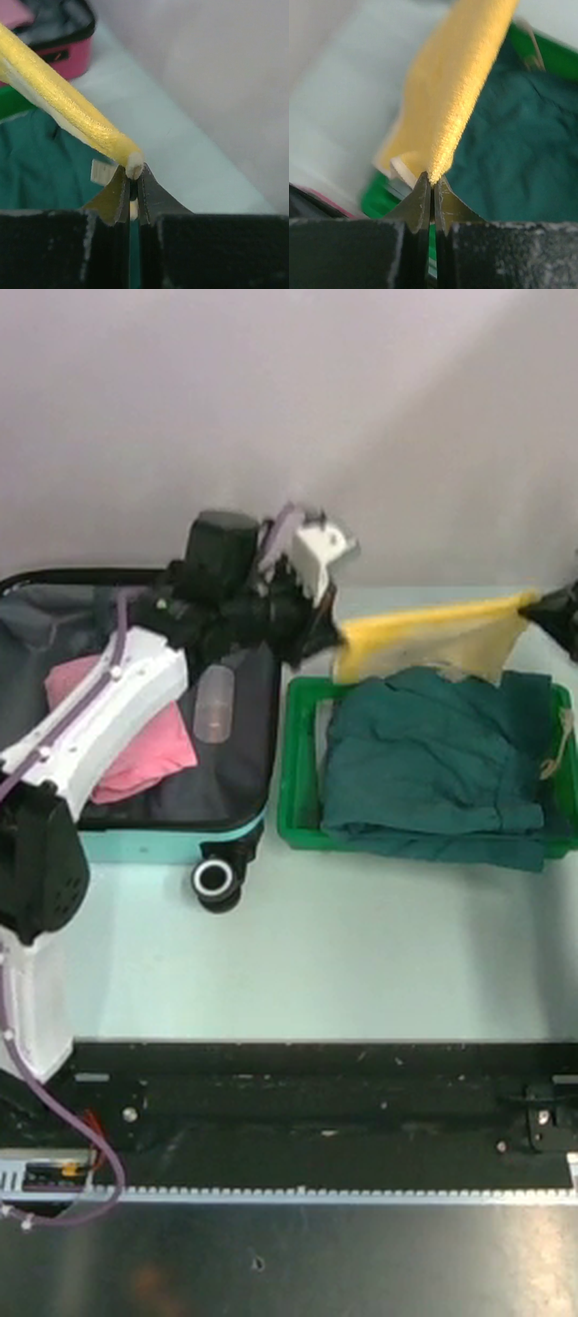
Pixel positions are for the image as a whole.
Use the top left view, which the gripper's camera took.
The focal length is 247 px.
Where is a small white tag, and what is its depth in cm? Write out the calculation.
Pixel: (102, 171)
Edge pixels: (99, 184), (105, 163)
Size in pixels = √((105 − 99)² + (184 − 163)²) = 22 px
Actual size ≈ 2.7 cm
Distance = focal length × actual size ÷ size in pixels = 247 × 2.7 ÷ 22 = 30.3 cm
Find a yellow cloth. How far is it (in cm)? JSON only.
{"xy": [46, 91], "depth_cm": 13.0}
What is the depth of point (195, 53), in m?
0.43
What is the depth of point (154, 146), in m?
0.45
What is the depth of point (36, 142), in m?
0.32
